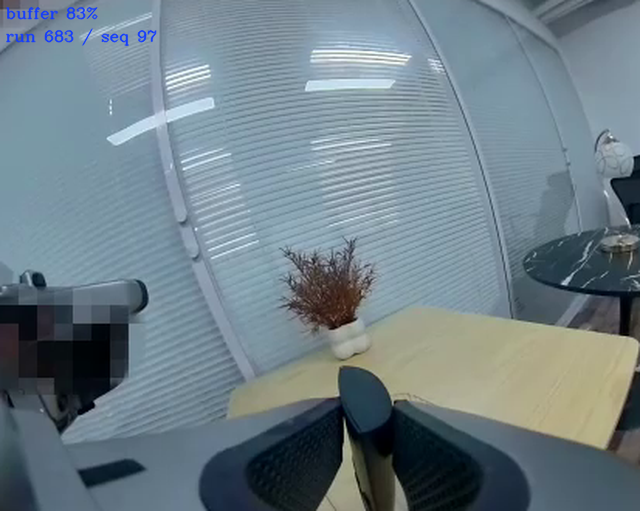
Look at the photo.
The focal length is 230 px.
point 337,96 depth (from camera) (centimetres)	72.6
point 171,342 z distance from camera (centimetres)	59.0
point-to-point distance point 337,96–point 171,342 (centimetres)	90.3
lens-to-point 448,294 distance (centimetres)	77.5
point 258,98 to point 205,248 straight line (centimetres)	47.7
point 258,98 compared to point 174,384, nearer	point 174,384
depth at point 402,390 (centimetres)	32.6
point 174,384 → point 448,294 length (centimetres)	95.9
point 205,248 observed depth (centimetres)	62.1
